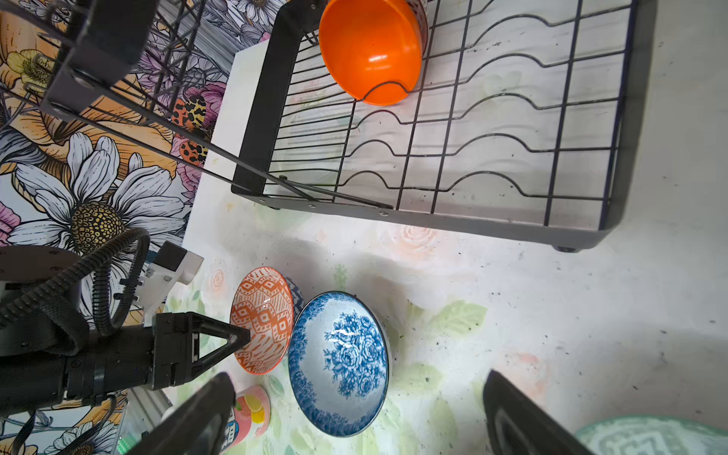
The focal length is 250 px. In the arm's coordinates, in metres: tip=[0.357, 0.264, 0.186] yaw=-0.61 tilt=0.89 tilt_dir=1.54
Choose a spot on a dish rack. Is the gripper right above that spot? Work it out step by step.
Dish rack: pixel (501, 154)
Where the gripper would land: (458, 339)
Offset right in the image ≈ 0.055 m
Offset up in the image ≈ 0.154 m
Image right, in the arm's axes = (cos(yaw), sin(yaw)) = (cos(-0.61), sin(-0.61)) = (0.820, -0.573)
Image up, in the arm's axes = (-sin(yaw), cos(yaw)) = (0.573, 0.820)
Move = offset right × image right + offset up × image up = 0.055 × (0.820, -0.573) + 0.154 × (0.573, 0.820) = (0.133, 0.095) m
Target = tip + move = (0.357, 0.264) + (0.133, 0.095) = (0.490, 0.359) m
Distance to move = √(0.133² + 0.095²) = 0.163 m
Lined up (within 0.02 m)? 0.163 ≥ 0.02, so no
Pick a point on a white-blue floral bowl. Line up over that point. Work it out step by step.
White-blue floral bowl: pixel (339, 349)
Where the gripper would land: (458, 339)
Offset right in the image ≈ -0.123 m
Offset up in the image ≈ -0.016 m
Image right, in the arm's axes = (cos(yaw), sin(yaw)) = (cos(-0.61), sin(-0.61)) = (0.820, -0.573)
Image up, in the arm's axes = (-sin(yaw), cos(yaw)) = (0.573, 0.820)
Move = offset right × image right + offset up × image up = -0.123 × (0.820, -0.573) + (-0.016) × (0.573, 0.820) = (-0.110, 0.057) m
Target = tip + move = (0.357, 0.264) + (-0.110, 0.057) = (0.247, 0.321) m
Distance to move = √((-0.110)² + 0.057²) = 0.124 m
Lined up before the move (within 0.02 m)? 0.124 ≥ 0.02, so no
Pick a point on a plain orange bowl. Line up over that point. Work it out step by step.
Plain orange bowl: pixel (370, 38)
Where the gripper would land: (458, 339)
Offset right in the image ≈ -0.046 m
Offset up in the image ≈ 0.282 m
Image right, in the arm's axes = (cos(yaw), sin(yaw)) = (cos(-0.61), sin(-0.61)) = (0.820, -0.573)
Image up, in the arm's axes = (-sin(yaw), cos(yaw)) = (0.573, 0.820)
Move = offset right × image right + offset up × image up = -0.046 × (0.820, -0.573) + 0.282 × (0.573, 0.820) = (0.124, 0.258) m
Target = tip + move = (0.357, 0.264) + (0.124, 0.258) = (0.481, 0.522) m
Distance to move = √(0.124² + 0.258²) = 0.286 m
Lined up before the move (within 0.02 m)? 0.286 ≥ 0.02, so no
